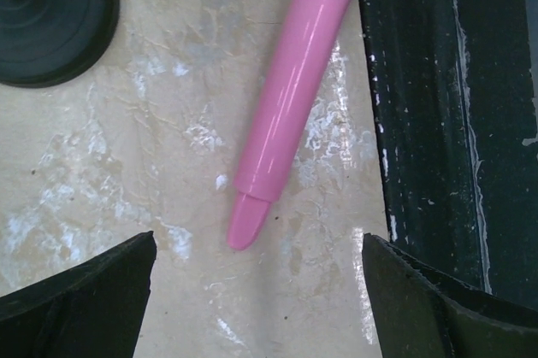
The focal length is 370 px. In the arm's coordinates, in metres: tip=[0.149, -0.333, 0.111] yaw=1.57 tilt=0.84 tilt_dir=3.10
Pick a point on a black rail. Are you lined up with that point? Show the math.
Black rail: pixel (423, 102)
Going straight down, the gripper lands at: (258, 222)
Gap right in the picture ≈ 0.112 m
Gap up in the picture ≈ 0.079 m
Picture right, in the arm's axes = (cos(yaw), sin(yaw)) = (cos(1.57), sin(1.57)) = (0.001, 1.000)
Picture up, in the arm's axes = (-sin(yaw), cos(yaw)) = (-1.000, 0.001)
Move = gap right × picture right + gap up × picture up = 0.112 × (0.001, 1.000) + 0.079 × (-1.000, 0.001) = (-0.079, 0.112) m
New position = tip + move = (0.149, -0.333) + (-0.079, 0.112) = (0.070, -0.221) m
Length of the move = √((-0.079)² + 0.112²) = 0.137 m
Lined up (within 0.02 m)? 0.137 ≥ 0.02, so no
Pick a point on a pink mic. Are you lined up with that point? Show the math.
Pink mic: pixel (291, 102)
Going straight down, the gripper lands at: (258, 222)
Gap right in the picture ≈ 0.019 m
Gap up in the picture ≈ 0.070 m
Picture right, in the arm's axes = (cos(yaw), sin(yaw)) = (cos(1.57), sin(1.57)) = (0.001, 1.000)
Picture up, in the arm's axes = (-sin(yaw), cos(yaw)) = (-1.000, 0.001)
Move = gap right × picture right + gap up × picture up = 0.019 × (0.001, 1.000) + 0.070 × (-1.000, 0.001) = (-0.070, 0.019) m
New position = tip + move = (0.149, -0.333) + (-0.070, 0.019) = (0.079, -0.314) m
Length of the move = √((-0.070)² + 0.019²) = 0.073 m
Lined up (within 0.02 m)? 0.073 ≥ 0.02, so no
